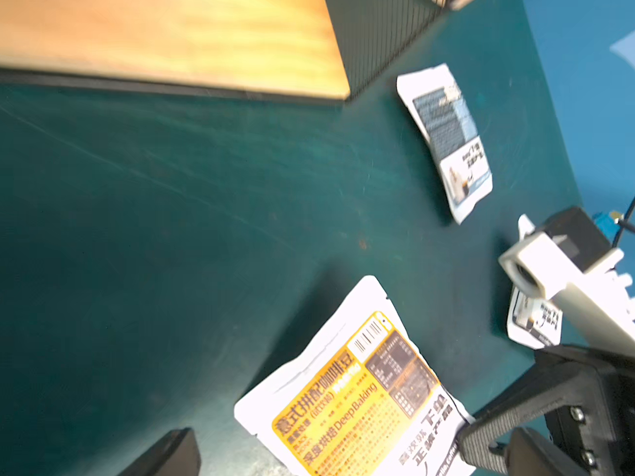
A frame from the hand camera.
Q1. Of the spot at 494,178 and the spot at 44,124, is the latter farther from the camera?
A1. No

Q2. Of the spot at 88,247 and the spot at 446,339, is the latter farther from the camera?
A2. Yes

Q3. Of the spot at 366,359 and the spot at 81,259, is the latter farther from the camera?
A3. No

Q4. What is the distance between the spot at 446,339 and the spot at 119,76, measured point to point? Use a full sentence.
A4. Taking depth into account, the spot at 446,339 and the spot at 119,76 are 0.24 m apart.

